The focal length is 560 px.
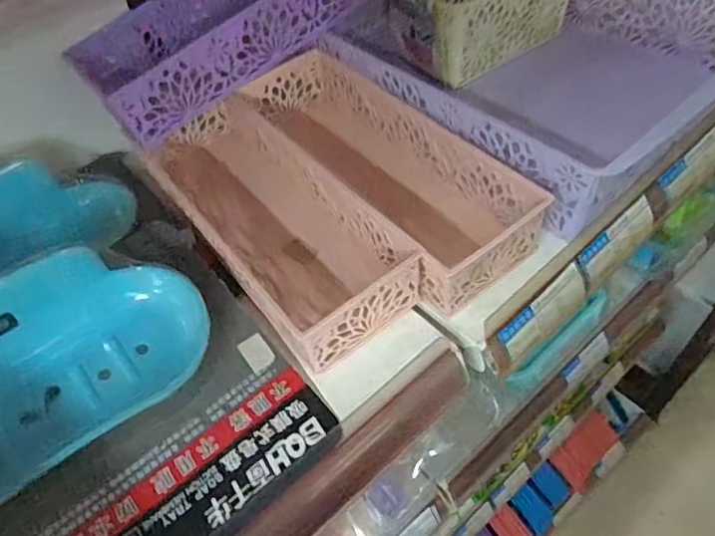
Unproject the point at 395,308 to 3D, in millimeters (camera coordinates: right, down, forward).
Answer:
(24, 25, 354)

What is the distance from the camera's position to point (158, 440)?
1.057 feet

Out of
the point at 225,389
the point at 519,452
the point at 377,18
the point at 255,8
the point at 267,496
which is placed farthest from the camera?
the point at 519,452

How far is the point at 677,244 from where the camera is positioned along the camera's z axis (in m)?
0.65

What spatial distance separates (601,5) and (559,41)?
47 mm

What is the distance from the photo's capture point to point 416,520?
563mm

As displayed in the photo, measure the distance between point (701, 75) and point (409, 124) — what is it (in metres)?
0.26

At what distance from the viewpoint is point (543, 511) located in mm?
1035

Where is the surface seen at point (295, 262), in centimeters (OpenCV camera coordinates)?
(-4.3, -0.4, 39.4)

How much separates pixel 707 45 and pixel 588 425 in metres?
0.81

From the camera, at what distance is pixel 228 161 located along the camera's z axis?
0.47m

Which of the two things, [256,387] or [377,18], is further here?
[377,18]

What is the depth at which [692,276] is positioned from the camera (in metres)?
0.98

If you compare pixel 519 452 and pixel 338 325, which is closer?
pixel 338 325

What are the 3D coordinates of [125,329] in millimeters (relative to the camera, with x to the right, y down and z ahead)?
(-144, 38, 349)

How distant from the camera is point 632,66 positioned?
51.5 cm

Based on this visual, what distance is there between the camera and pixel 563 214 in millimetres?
371

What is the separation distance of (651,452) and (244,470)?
1251 millimetres

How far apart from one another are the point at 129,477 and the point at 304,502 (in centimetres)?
9.8

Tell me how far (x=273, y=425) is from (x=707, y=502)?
4.391 feet

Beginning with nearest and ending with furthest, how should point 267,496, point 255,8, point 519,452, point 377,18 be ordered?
point 267,496 → point 255,8 → point 377,18 → point 519,452

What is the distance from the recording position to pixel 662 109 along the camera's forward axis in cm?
51.4
